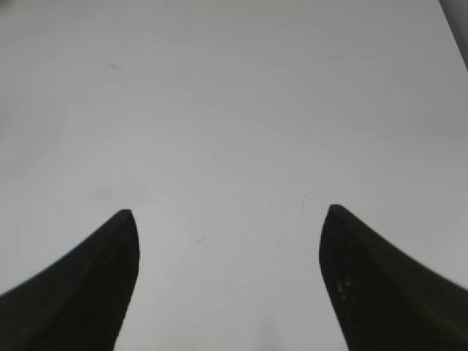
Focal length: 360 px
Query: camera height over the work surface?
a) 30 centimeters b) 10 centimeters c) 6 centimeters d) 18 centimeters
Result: a
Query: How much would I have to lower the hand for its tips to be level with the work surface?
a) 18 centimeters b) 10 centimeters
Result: a
